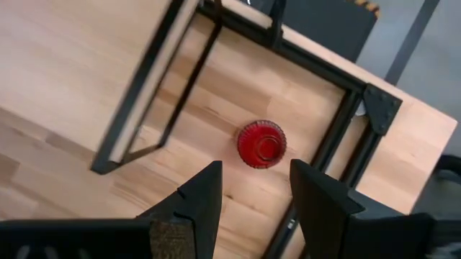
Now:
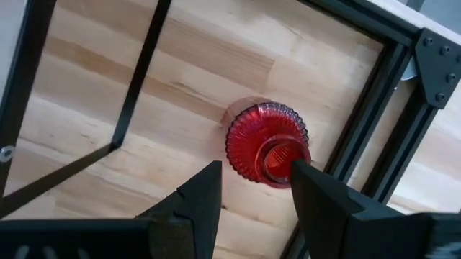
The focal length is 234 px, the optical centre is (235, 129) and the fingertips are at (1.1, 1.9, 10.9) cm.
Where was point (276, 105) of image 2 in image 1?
[268, 122]
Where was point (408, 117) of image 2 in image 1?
[362, 141]
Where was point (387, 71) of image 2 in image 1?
[346, 108]
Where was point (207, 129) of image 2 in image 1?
[223, 139]
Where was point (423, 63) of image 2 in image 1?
[369, 105]
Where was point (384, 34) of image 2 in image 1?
[343, 85]
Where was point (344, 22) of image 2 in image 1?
[318, 76]
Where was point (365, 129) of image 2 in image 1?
[331, 147]
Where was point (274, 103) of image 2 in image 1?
[267, 121]
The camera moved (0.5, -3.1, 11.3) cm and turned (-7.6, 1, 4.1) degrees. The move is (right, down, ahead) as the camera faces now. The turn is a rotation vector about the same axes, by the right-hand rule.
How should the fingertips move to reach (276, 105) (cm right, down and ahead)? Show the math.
Match in image 1: (268, 122)
Lens distortion: small
With the camera's turn undone = (268, 122) rotated by (7.6, -1, -4.1) degrees = (263, 88)
Shift in y = 88 - 105 = -17 px
Pixels from centre = 88 - 129 = -41 px
Depth = (focal length × move down - pixels from centre × move ahead) / shift = (234 × (-3.1) - (-41) × 11.3) / (-17) = (-725.4 - (-463.3)) / (-17) = -262.1 / (-17) = 15.4 cm
Right of the camera = (x - centre x) × depth / focal length = (276 - 235) × 15.4 / 234 = 2.7 cm
Down from the camera = (y - centre y) × depth / focal length = (105 - 129) × 15.4 / 234 = -1.6 cm
From the fingertips = (right, down, depth) - fingertips = (2.7, -1.6, 15.4) - (1.1, 1.9, 10.9) = (1.6, -3.5, 4.5) cm
Between the fingers? no
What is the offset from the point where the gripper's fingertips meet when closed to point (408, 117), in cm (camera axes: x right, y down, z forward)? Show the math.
Match in image 1: (362, 141)
Lens distortion: small
With the camera's turn undone = (362, 141) rotated by (7.6, -1, -4.1) degrees = (357, 101)
Shift in x = 357 - 408 = -51 px
Pixels from centre = 357 - 235 = 122 px
Depth = (focal length × move right - pixels from centre × move ahead) / shift = (234 × 0.5 - 122 × 11.3) / (-51) = (117 - 1378.6) / (-51) = -1261.6 / (-51) = 24.7 cm
Right of the camera ≈ 18.5 cm
Down from the camera ≈ -1.3 cm
From the fingertips = (right, down, depth) - fingertips = (18.5, -1.3, 24.7) - (1.1, 1.9, 10.9) = (17.4, -3.2, 13.8) cm
Between the fingers? no
